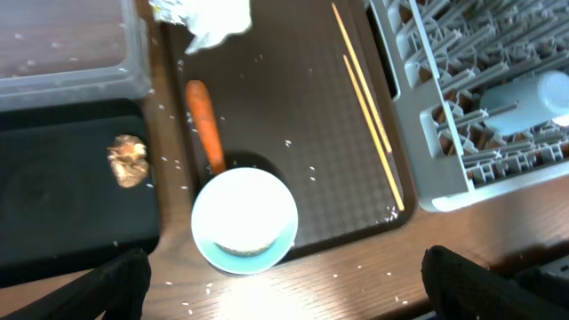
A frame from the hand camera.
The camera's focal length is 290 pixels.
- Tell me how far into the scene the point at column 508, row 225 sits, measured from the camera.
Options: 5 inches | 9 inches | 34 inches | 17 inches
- 17 inches
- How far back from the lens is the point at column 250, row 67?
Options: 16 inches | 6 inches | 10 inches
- 16 inches
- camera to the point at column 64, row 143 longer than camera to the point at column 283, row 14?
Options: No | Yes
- No
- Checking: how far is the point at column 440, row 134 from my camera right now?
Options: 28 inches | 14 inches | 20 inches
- 14 inches
